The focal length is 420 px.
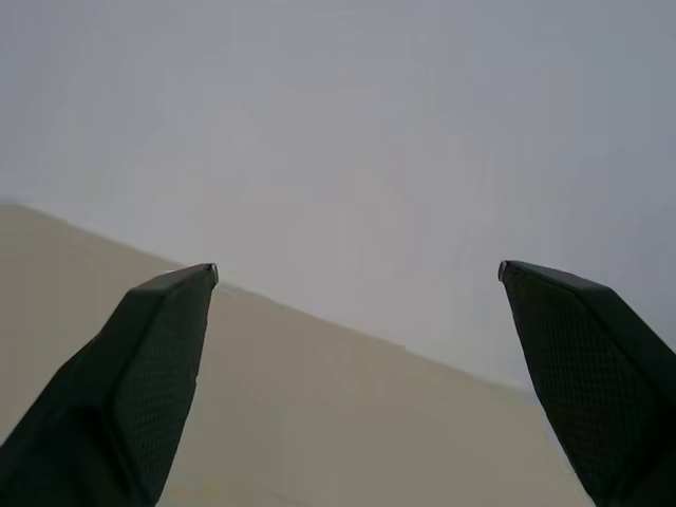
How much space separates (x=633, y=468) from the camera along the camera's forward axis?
60mm

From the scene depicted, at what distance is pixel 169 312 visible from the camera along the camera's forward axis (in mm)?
75

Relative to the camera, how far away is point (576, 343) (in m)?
0.072

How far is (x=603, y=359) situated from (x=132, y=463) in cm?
7.4

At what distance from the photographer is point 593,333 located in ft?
0.221

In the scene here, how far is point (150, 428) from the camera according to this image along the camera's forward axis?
0.216 ft

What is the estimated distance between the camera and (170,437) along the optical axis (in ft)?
0.247

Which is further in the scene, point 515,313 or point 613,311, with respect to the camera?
point 515,313

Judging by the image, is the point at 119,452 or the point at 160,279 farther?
the point at 160,279

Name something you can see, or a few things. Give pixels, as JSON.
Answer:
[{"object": "pale wall", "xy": [424, 127]}]

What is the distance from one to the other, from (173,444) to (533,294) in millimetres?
78

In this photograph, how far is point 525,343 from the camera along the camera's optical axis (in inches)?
3.58

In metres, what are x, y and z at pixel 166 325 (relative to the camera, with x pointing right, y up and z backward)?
(-0.029, -0.013, -0.073)

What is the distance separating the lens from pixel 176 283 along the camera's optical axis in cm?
8.0

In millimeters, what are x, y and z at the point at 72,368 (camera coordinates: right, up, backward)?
(-38, -17, -61)

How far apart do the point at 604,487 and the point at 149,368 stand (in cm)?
7.4
